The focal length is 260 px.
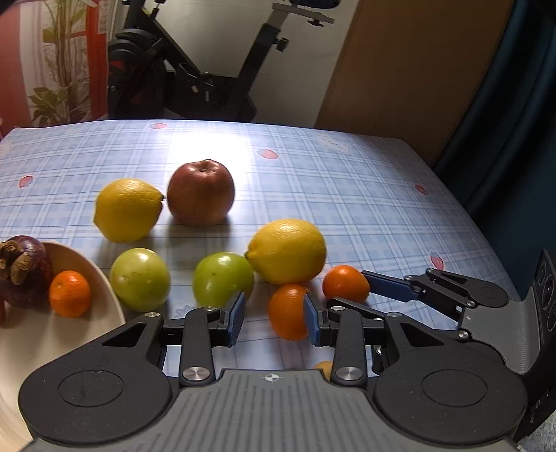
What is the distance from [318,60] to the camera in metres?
0.929

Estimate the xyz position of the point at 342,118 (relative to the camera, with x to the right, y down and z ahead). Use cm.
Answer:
(16.3, -27.1, 53.8)

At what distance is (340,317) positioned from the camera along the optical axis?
104mm

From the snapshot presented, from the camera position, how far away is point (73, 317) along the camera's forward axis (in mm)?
146

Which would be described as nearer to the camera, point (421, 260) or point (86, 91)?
point (421, 260)

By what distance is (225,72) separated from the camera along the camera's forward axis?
3.427 ft

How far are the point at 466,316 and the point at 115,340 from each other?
0.210 meters

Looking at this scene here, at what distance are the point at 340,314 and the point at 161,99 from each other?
3.723 ft

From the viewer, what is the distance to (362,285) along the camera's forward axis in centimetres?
20.6

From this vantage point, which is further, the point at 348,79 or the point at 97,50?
the point at 97,50

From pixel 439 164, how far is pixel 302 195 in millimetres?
466

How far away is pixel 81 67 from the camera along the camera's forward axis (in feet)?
1.945

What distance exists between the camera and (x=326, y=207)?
303mm

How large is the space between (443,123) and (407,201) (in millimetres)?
308

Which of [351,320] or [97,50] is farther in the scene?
[97,50]

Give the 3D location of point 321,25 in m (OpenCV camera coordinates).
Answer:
(0.161, -0.674, 0.615)

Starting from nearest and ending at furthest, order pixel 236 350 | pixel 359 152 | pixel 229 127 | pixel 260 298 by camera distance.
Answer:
pixel 236 350
pixel 260 298
pixel 229 127
pixel 359 152

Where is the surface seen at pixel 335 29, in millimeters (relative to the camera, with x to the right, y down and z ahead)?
(265, -860, 802)

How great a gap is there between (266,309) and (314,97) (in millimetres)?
1135

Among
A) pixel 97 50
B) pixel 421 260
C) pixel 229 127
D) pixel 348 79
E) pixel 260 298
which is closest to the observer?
pixel 260 298

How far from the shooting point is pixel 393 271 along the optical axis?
26.2cm

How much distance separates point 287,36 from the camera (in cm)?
87.1

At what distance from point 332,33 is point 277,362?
116.5 centimetres
